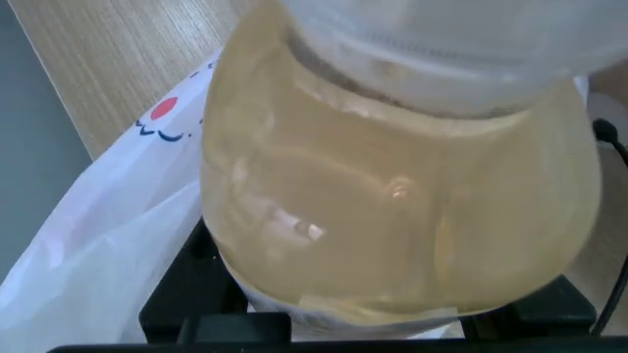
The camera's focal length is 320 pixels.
> How far does the camera sit from the point at column 203, row 55? Reply in plain English.
The camera is separated from the point at column 203, row 55 by 31.7 centimetres.
> Say how far the point at column 203, row 55 is from the point at column 150, row 98. Reply in plain English.
The straight-line distance between the point at column 203, row 55 and the point at column 150, row 98 is 6.7 centimetres.
> Guess how far the point at column 150, row 98 is from the lens. Reply in plain English.
The distance between the lens and the point at column 150, row 98 is 29.4 centimetres.
